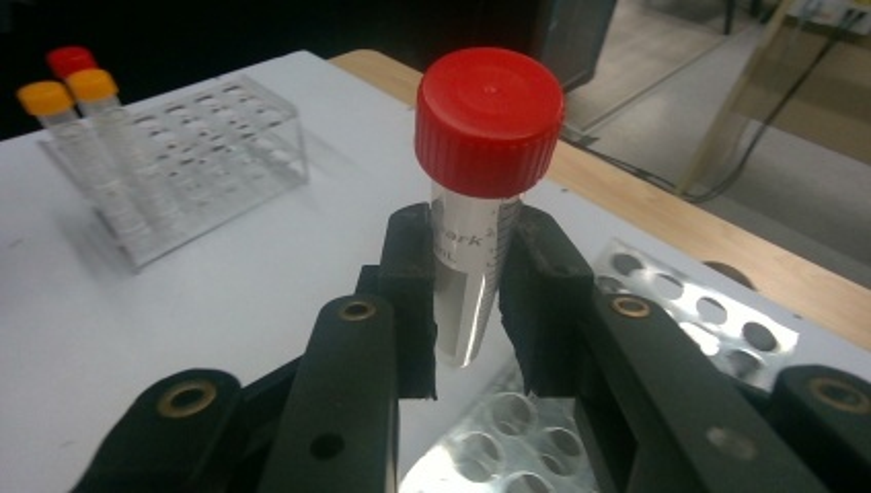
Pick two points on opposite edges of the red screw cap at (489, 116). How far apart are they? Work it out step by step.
Physical size ~ 2.0 cm
Edge pixels: (489, 48), (489, 196)
Size in the image = 196 - 48 = 148 px
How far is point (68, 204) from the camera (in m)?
0.359
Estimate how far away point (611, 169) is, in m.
0.473
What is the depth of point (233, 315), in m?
0.296
